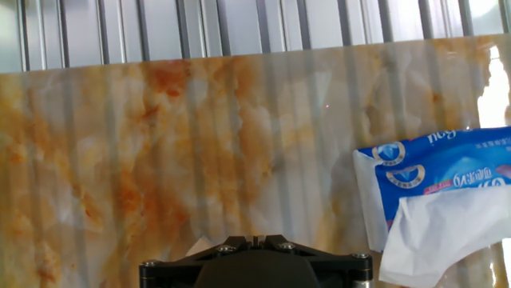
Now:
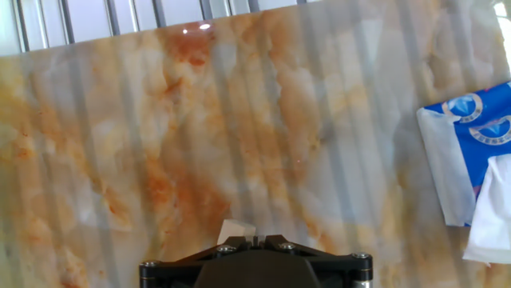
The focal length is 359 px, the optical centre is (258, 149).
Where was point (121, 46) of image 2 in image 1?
[109, 74]
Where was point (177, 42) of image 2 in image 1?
[158, 75]
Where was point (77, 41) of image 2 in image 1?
[71, 66]
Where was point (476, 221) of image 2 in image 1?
[387, 249]
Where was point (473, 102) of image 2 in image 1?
[397, 149]
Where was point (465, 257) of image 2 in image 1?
[380, 278]
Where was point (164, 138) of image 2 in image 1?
[138, 155]
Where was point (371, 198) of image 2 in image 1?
[310, 221]
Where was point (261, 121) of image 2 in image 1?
[223, 148]
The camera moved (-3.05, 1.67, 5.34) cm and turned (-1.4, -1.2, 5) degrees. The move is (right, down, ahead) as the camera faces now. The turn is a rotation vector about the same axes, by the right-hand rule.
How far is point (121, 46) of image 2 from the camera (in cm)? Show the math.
Match in image 1: (109, 74)
Lens distortion: small
Without the rotation = (109, 74) rotated by (1.4, 1.2, -5) degrees = (111, 78)
Disparity in y = 78 − 46 = 32 px
Pixels from centre = 78 − 149 = -71 px
Depth = (focal length × move down − pixels from centre × move ahead) ÷ disparity = (359 × 1.67 − (-71) × 5.34) ÷ 32 = (599.53 − (-379.14)) ÷ 32 = 978.67 ÷ 32 = 30.6 cm
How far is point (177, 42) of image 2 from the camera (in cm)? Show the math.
Match in image 1: (158, 75)
Lens distortion: small
Without the rotation = (158, 75) rotated by (1.4, 1.2, -5) degrees = (159, 75)
Disparity in y = 75 − 42 = 33 px
Pixels from centre = 75 − 149 = -74 px
Depth = (focal length × move down − pixels from centre × move ahead) ÷ disparity = (359 × 1.67 − (-74) × 5.34) ÷ 33 = (599.53 − (-395.16)) ÷ 33 = 994.69 ÷ 33 = 30.1 cm
